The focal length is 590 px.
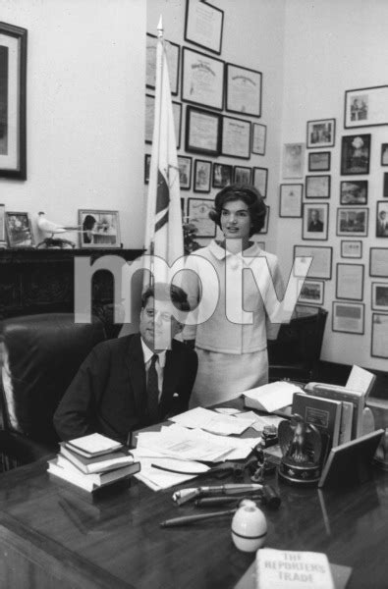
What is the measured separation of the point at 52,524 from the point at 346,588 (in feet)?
1.94

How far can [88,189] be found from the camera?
352 centimetres

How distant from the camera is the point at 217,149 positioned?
5023mm

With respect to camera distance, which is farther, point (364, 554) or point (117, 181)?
point (117, 181)

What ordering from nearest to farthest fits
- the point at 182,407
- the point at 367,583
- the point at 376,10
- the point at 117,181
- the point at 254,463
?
the point at 367,583
the point at 254,463
the point at 182,407
the point at 117,181
the point at 376,10

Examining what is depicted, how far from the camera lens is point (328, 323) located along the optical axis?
5.49m

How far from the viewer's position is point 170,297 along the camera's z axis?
2.16m

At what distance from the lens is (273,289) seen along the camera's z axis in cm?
261

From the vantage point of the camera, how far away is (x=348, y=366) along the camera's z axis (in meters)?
5.36

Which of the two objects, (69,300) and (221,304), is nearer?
(221,304)

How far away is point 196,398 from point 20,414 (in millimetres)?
737

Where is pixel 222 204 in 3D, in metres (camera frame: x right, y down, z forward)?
(0.13, -0.40, 2.63)

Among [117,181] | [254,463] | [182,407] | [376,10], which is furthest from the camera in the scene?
[376,10]

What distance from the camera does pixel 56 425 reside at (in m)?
1.88

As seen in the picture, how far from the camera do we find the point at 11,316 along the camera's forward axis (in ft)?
9.75

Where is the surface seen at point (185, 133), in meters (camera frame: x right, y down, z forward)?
(-0.07, -1.30, 4.71)

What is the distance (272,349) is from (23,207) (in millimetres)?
1976

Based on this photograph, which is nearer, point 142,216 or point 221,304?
point 221,304

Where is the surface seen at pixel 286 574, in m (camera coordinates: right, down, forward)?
(0.16, 0.48, 1.00)

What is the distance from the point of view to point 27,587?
1207mm

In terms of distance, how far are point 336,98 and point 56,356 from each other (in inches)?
166

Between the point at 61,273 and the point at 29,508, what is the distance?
2.07 m

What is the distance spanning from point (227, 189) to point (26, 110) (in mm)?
1249
